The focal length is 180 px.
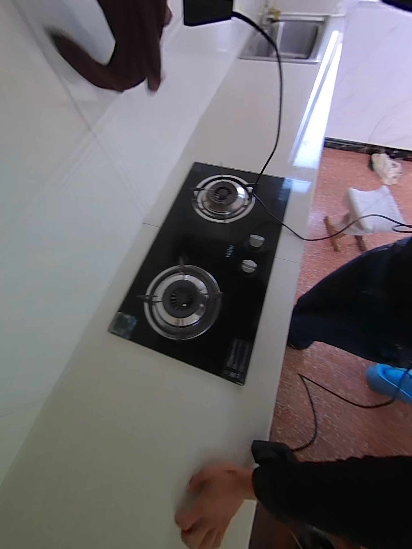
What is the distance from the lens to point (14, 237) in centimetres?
54.3

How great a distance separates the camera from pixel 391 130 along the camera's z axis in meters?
1.484

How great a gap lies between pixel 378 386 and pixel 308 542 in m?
0.736

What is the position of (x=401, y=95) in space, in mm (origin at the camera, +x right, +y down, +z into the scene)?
(1389, -1275, 1300)

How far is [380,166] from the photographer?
1.540 metres

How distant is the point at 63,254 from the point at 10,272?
0.133m

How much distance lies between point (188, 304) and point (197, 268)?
0.114 m

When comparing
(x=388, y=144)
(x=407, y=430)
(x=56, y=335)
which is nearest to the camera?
(x=56, y=335)

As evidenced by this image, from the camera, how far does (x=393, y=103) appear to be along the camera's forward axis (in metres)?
1.345

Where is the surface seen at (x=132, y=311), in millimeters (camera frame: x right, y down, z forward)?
(-217, 109, 543)

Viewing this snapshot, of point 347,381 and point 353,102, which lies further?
point 353,102

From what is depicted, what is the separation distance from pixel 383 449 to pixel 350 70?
2.269 m

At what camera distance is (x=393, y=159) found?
1.520m

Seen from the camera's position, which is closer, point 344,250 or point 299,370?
point 299,370

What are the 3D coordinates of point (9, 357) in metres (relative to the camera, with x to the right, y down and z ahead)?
(-0.444, 0.187, 0.414)

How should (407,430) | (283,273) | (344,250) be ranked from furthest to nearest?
(344,250) > (407,430) > (283,273)

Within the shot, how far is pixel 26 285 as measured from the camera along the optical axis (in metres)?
0.517

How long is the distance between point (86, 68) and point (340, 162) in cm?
198.0

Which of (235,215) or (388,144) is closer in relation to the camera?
(235,215)

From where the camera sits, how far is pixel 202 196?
0.673 m

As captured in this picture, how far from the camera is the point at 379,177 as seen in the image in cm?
151.8

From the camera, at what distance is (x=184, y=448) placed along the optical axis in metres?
0.442

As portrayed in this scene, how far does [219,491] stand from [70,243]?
0.755 m
